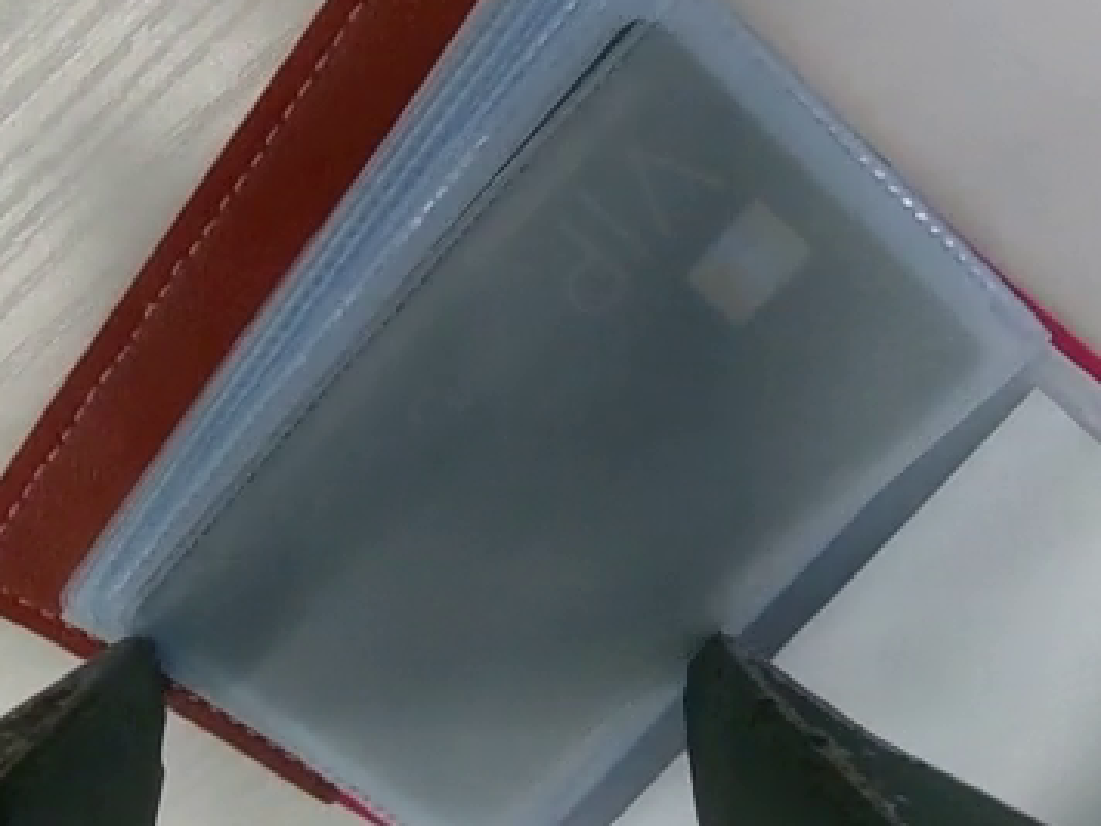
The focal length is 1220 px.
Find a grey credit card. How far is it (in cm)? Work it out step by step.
Location: (660, 363)
Edges: (307, 752), (821, 187)
Span in pixels = √((821 - 307)² + (752 - 187)²) = 764 px
Real span ≈ 8.7 cm
Depth = focal length × real span / span in pixels = 1220 × 8.7 / 764 = 13.9 cm
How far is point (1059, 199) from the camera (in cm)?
13.8
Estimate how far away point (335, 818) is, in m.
0.165
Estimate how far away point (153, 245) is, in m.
0.133
